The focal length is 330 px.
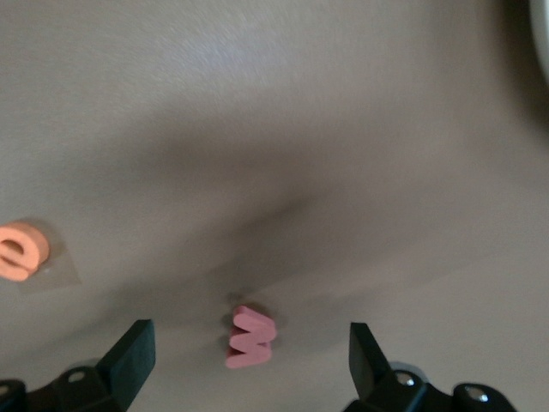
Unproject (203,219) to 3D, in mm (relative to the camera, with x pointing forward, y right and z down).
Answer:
(163, -36, 6)

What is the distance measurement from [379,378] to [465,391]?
1.00 inches

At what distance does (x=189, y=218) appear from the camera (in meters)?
0.162

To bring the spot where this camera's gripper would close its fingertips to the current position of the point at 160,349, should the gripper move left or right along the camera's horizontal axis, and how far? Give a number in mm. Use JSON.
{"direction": "left", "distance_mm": 53}

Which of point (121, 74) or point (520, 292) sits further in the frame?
point (520, 292)

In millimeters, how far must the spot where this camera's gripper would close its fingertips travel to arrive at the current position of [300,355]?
47

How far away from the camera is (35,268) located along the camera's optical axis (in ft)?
0.507

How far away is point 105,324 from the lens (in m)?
0.175

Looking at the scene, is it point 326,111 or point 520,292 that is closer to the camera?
point 326,111

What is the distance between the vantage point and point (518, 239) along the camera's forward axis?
0.184 m

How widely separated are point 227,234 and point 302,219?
38 millimetres

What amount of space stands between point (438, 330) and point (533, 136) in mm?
119

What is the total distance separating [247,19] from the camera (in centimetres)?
14.0

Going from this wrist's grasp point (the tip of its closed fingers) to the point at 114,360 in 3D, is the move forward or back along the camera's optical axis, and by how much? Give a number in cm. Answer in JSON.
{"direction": "back", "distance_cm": 4.8}

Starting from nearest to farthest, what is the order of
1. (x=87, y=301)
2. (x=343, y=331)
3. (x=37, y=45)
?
(x=37, y=45) < (x=87, y=301) < (x=343, y=331)

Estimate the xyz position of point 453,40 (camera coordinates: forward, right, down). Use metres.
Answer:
(0.149, 0.080, -0.076)

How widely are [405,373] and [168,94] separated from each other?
14.1cm

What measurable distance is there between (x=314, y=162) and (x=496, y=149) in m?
0.093

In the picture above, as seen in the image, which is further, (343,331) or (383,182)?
(343,331)

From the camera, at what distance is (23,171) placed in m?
0.148

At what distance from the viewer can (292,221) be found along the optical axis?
0.168 m

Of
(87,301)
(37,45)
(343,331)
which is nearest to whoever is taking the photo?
(37,45)

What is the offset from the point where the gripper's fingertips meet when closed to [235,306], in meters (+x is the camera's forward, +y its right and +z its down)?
(0.016, -0.011, -0.006)

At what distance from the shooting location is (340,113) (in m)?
0.155

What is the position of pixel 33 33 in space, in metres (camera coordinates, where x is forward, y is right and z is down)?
(0.134, -0.098, -0.070)

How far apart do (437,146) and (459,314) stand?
10.3 centimetres

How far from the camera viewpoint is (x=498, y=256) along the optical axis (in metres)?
0.186
